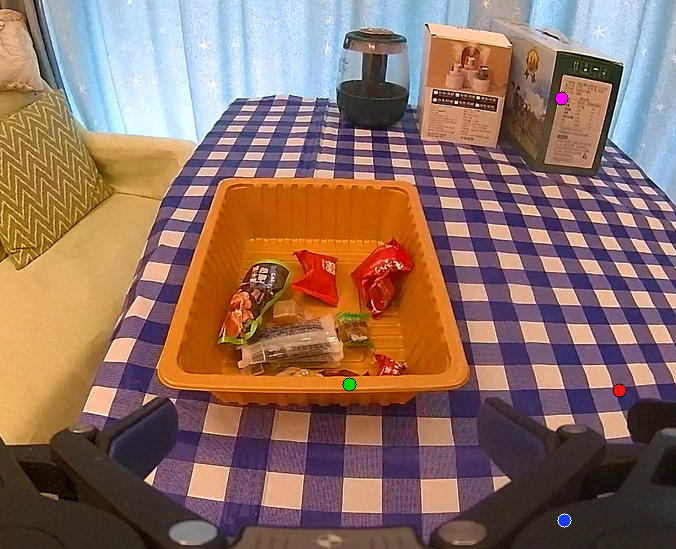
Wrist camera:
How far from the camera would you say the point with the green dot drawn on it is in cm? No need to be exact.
The camera is 30 centimeters from the point with the green dot drawn on it.

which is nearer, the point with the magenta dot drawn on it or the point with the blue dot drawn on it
It's the point with the blue dot drawn on it.

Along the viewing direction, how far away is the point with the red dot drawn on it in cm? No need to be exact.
The camera is 37 centimeters from the point with the red dot drawn on it.

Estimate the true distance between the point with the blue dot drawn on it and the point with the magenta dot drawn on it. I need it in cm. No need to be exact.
Straight line: 70 centimeters.

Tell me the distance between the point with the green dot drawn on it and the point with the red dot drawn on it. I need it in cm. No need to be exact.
Estimated: 28 centimeters.

